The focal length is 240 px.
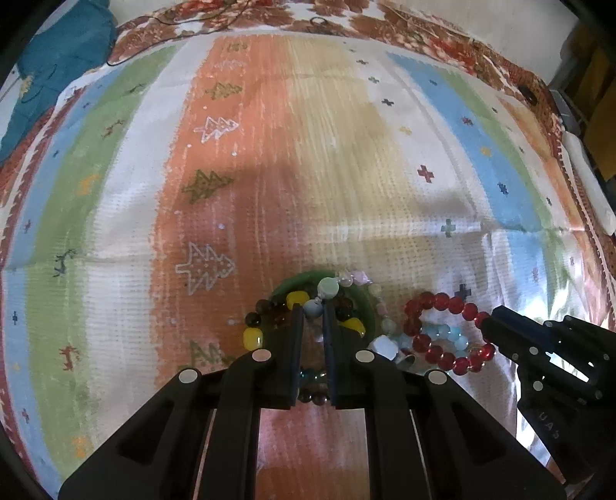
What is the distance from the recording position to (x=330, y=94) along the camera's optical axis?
0.22 metres

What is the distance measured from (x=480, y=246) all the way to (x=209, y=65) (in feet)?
1.25

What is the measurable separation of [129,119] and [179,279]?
8.29 inches

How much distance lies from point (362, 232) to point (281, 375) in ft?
0.39

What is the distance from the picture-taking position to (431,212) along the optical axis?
7.04 inches

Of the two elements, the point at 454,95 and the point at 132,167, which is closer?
the point at 132,167

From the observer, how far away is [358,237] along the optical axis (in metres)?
0.16

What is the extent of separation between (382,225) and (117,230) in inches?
8.12

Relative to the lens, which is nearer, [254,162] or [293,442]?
[293,442]

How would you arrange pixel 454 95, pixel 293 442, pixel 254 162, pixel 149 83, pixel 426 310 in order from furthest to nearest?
pixel 454 95, pixel 149 83, pixel 254 162, pixel 426 310, pixel 293 442

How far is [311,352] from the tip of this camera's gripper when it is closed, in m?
0.03

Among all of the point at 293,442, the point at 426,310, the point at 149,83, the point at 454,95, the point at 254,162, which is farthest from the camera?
the point at 454,95

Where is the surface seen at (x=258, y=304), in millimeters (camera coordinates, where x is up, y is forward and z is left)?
(-29, 134, 32)

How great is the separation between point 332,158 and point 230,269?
4.74 inches

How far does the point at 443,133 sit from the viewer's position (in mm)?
228

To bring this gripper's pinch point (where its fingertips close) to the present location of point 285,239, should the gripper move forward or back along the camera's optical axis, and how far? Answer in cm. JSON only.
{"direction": "forward", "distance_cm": 2.7}

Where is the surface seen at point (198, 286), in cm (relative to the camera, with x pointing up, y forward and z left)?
(-2.1, 14.0, 7.4)

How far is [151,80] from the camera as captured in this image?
0.20m

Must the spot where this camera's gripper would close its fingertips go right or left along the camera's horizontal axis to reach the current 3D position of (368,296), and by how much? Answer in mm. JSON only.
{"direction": "right", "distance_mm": 38}

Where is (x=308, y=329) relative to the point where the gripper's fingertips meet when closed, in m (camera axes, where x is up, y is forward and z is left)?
(-0.012, 0.009, 0.002)

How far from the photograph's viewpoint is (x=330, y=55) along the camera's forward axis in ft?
0.86

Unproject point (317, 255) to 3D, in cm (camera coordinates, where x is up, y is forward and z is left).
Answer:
(-0.1, 15.8, -0.4)

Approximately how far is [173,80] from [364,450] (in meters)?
0.42

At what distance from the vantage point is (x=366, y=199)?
0.17 metres

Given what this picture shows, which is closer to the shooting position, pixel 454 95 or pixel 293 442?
pixel 293 442

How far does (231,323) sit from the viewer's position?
13.6cm

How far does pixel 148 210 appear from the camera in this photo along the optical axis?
148 mm
